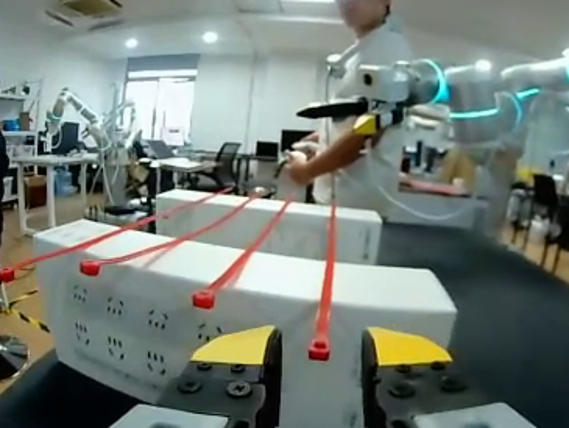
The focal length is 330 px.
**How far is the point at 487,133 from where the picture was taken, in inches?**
21 inches

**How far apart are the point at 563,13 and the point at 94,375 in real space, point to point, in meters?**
3.92 meters

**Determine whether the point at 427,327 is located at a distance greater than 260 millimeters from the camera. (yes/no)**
No

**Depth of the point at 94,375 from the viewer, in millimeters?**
203 millimeters

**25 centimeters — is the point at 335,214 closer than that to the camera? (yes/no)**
No

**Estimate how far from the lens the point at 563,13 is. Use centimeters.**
191 centimeters

